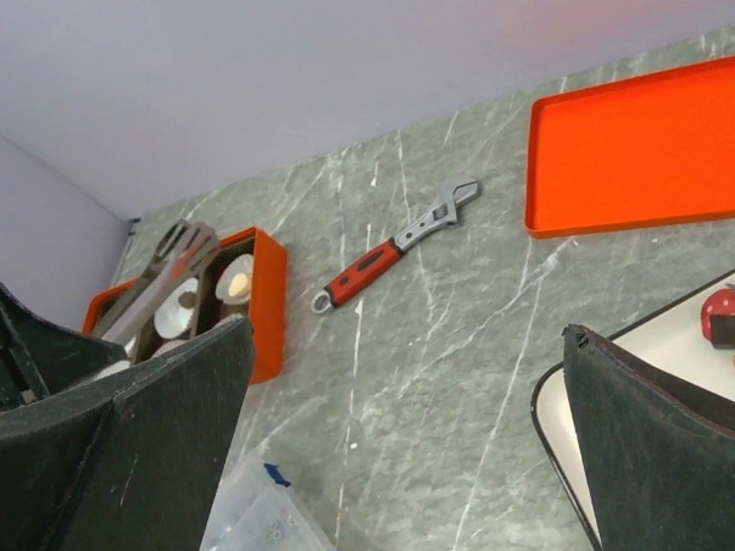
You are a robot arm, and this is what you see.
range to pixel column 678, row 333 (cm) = 44
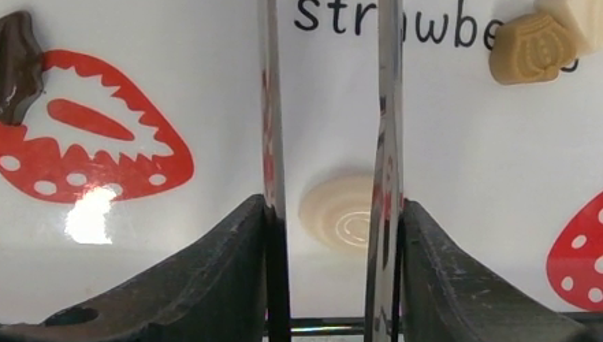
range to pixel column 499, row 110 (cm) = 21
